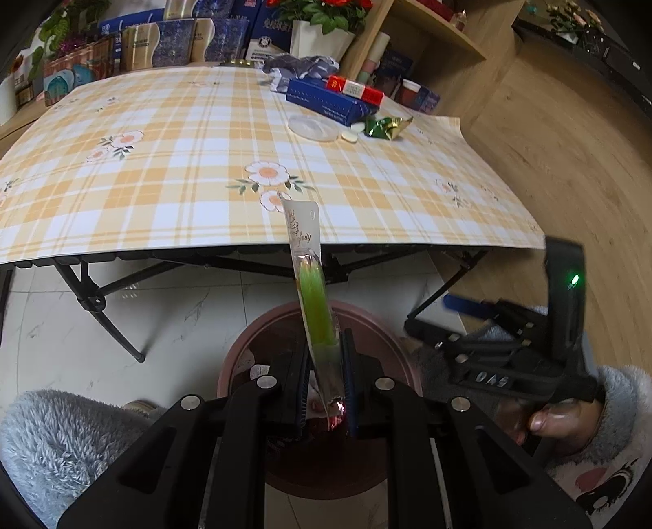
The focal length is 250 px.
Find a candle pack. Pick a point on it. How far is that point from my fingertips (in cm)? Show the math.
Where the fingertips would meet: at (323, 335), depth ≈ 13.1 cm
Candle pack: at (314, 301), depth ≈ 10.7 cm
Ahead = object depth - fingertip depth = 10.7 - 13.1 = -2.4 cm
Right of the fingertips ≈ -0.4 cm
Down from the fingertips ≈ -2.1 cm
Distance = √(ahead² + right² + down²) = √((-2.4)² + (-0.4)² + (-2.1)²) = 3.2 cm
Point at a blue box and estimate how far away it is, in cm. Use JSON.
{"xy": [326, 100], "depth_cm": 31.4}
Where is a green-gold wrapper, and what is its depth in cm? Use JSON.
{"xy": [385, 126], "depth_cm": 34.5}
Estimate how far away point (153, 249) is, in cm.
13.4
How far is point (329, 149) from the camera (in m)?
0.273
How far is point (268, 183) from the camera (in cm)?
20.2
